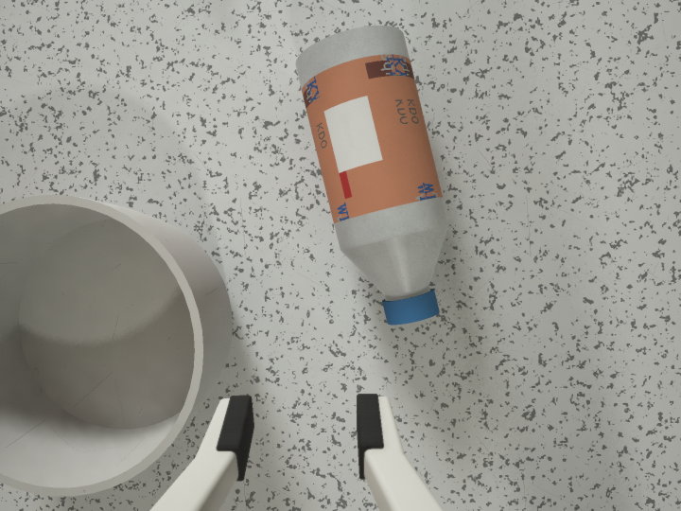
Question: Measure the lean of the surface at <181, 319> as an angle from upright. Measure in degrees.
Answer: 90

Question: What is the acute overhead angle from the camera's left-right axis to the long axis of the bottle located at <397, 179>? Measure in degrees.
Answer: 76

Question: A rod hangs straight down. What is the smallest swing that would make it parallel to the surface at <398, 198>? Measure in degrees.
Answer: 79

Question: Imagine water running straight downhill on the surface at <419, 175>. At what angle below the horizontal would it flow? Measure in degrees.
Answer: 38

